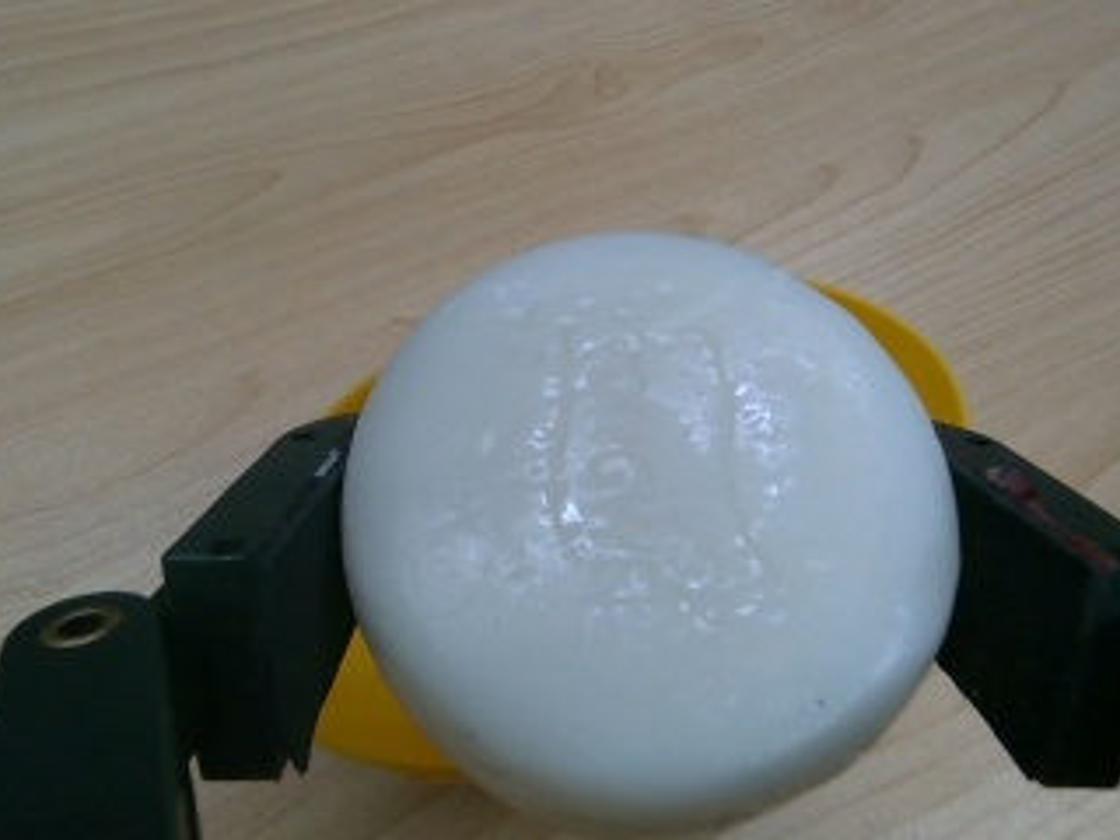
> How wide must the gripper open to fit around the white ball? (Unit: cm)
5.9 cm.
